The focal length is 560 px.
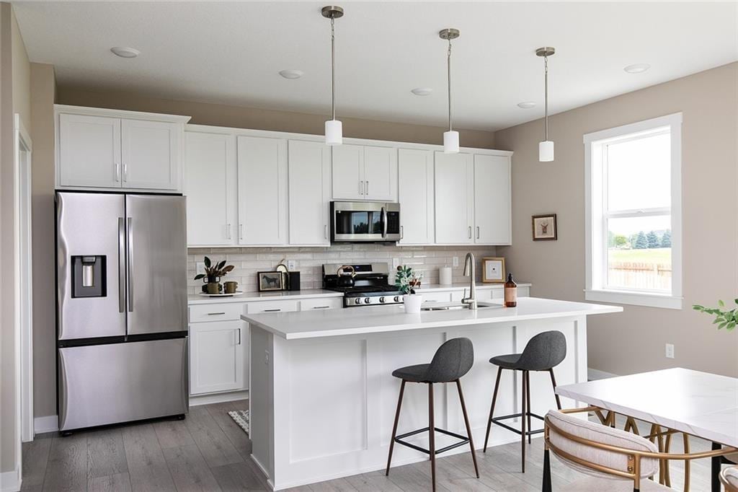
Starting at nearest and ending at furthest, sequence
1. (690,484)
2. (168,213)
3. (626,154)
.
(690,484) < (168,213) < (626,154)

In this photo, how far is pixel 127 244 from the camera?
4.23 meters

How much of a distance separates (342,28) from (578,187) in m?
3.17

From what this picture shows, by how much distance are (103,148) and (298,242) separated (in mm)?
1892

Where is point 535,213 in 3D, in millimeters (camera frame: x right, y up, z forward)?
(1838, 353, 6219)

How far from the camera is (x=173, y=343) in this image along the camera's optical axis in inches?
173

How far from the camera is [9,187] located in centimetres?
311

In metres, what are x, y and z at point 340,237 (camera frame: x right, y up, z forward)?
(-0.28, 0.08, 5.61)

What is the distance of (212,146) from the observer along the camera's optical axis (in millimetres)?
5094

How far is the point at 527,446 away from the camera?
3.74 metres

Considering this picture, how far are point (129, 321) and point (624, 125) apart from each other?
4.53 m

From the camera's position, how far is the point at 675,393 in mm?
2209

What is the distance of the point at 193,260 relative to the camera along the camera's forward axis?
530cm

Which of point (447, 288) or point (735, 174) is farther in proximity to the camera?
point (447, 288)

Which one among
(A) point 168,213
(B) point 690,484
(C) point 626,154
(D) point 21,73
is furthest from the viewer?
(C) point 626,154

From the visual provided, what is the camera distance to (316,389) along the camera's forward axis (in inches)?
126

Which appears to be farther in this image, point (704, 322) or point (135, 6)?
point (704, 322)

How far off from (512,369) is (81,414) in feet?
10.1

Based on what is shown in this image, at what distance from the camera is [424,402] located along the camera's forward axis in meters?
3.53

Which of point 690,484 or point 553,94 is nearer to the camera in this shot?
point 690,484

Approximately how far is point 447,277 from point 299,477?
3.62 m

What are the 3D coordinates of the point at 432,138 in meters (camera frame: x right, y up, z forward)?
(0.74, 1.24, 6.53)

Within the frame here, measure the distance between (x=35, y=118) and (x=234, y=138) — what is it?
1594 millimetres
